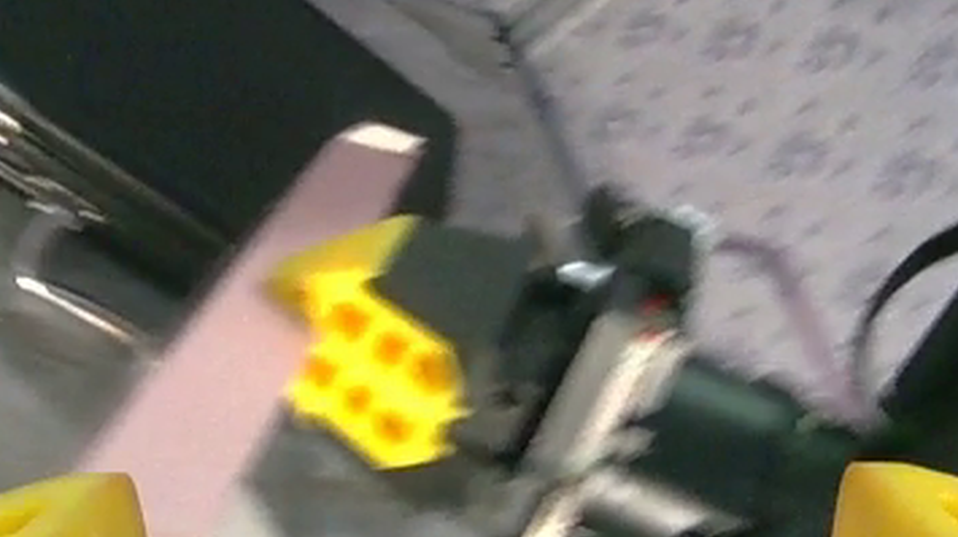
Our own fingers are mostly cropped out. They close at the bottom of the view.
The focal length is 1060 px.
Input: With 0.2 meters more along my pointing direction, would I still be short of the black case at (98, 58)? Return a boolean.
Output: true
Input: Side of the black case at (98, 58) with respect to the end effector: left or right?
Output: left
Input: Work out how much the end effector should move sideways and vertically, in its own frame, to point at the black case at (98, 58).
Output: left: 0.176 meters, down: 0.109 meters
